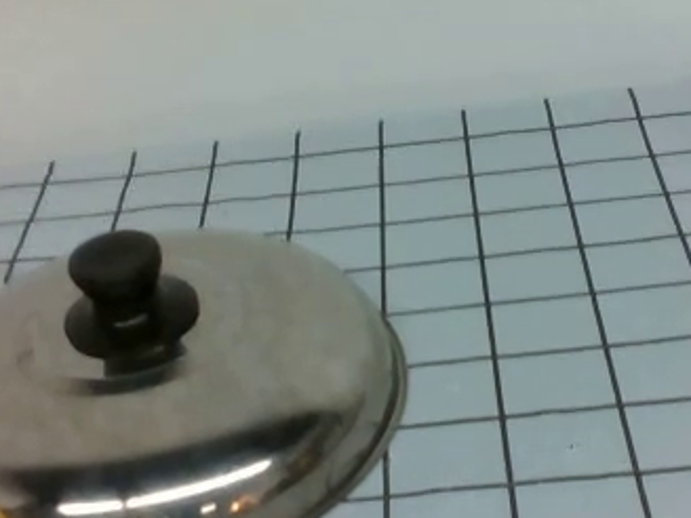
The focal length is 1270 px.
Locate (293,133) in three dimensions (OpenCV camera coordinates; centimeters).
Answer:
(-3.1, -7.5, 76.7)

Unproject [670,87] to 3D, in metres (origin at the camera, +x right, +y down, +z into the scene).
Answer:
(0.194, -0.102, 0.761)

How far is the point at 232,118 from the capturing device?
30.39 inches

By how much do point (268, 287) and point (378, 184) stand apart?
0.168 meters

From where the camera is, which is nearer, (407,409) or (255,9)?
(407,409)

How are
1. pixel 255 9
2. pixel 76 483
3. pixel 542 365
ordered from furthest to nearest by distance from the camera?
pixel 255 9 > pixel 542 365 > pixel 76 483

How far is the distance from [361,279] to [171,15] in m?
0.209

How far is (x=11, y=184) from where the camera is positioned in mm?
756

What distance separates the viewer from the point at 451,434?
0.528m

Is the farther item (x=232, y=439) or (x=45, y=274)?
(x=45, y=274)

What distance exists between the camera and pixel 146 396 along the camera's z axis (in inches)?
19.46

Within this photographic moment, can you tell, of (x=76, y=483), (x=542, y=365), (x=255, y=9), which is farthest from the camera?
(x=255, y=9)

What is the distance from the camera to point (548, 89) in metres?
0.767

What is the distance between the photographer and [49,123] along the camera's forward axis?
770 mm

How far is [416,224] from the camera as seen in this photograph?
2.192 ft

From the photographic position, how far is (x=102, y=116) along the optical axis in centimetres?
76.9

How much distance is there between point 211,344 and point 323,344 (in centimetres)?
4.6

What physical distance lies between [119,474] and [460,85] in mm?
376

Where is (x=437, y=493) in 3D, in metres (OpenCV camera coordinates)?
(0.036, 0.093, 0.501)

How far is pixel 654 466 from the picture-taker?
50.0cm

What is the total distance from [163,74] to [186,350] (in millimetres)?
286

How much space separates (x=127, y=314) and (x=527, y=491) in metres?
0.174

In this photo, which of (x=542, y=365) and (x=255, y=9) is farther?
(x=255, y=9)
